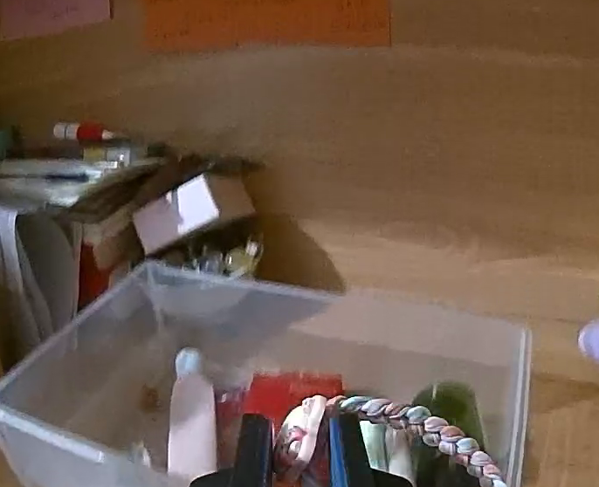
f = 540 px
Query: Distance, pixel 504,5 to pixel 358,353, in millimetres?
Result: Approximately 261 millimetres.
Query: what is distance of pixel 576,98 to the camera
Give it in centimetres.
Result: Approximately 34.3 centimetres.
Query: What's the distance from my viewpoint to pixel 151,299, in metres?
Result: Approximately 0.374 metres.
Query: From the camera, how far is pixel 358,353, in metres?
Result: Approximately 0.332 metres.
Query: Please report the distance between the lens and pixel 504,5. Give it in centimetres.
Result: Approximately 33.5 centimetres.
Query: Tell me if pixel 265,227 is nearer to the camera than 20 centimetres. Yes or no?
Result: No.
